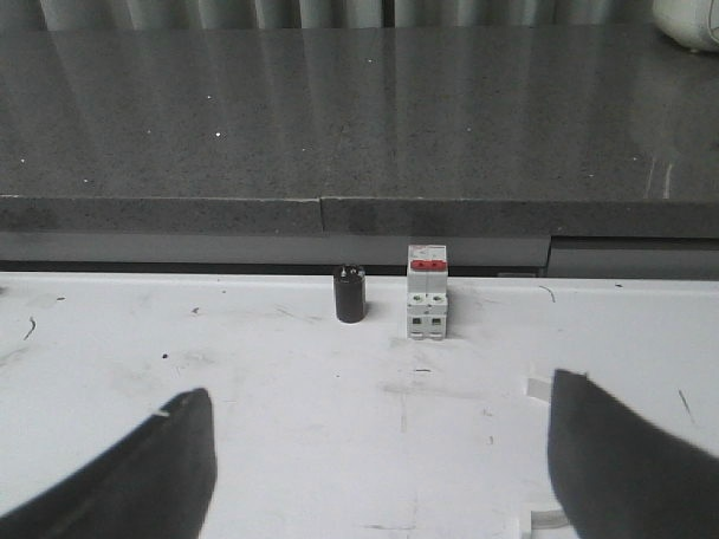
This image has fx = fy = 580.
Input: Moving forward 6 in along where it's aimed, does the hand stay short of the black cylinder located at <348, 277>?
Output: yes
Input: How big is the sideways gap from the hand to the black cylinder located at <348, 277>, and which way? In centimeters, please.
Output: 3.0 left
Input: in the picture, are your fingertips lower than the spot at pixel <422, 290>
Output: yes
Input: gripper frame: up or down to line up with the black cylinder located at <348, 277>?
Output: down
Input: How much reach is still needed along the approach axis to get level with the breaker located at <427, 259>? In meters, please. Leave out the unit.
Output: 0.383
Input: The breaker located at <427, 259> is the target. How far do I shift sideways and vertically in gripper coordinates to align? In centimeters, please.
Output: 4.0 right; 9.9 down
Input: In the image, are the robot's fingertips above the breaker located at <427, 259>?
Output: no
